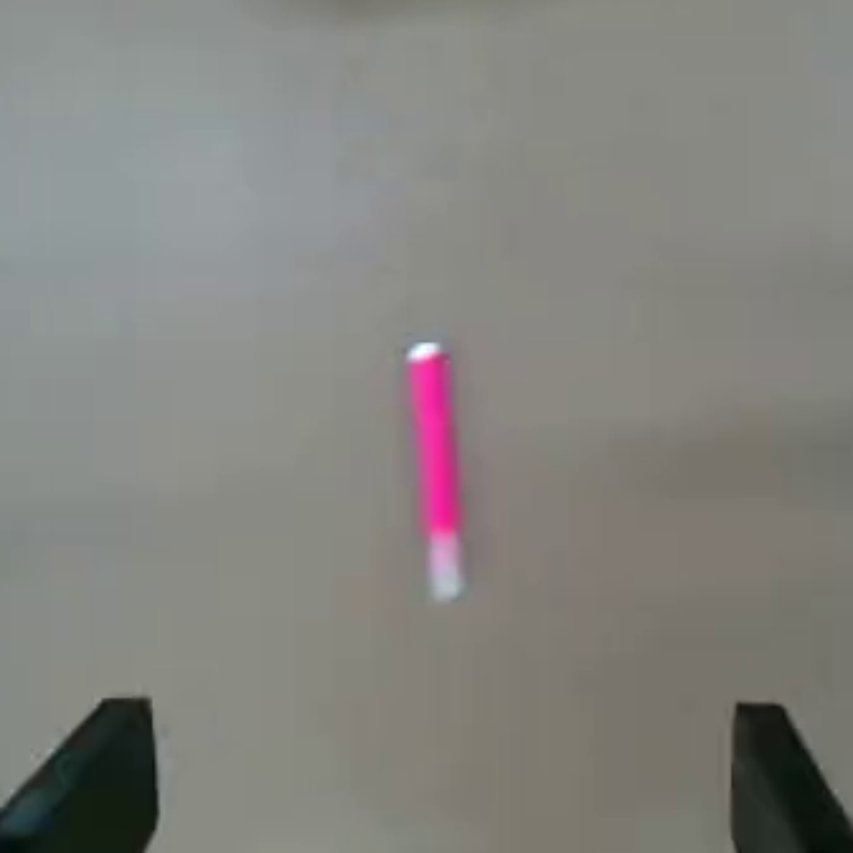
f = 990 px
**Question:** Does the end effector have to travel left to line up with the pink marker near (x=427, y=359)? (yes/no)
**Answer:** Yes

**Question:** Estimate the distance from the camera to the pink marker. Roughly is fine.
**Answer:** 499 millimeters

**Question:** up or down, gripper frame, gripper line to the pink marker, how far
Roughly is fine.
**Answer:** 26 millimeters up

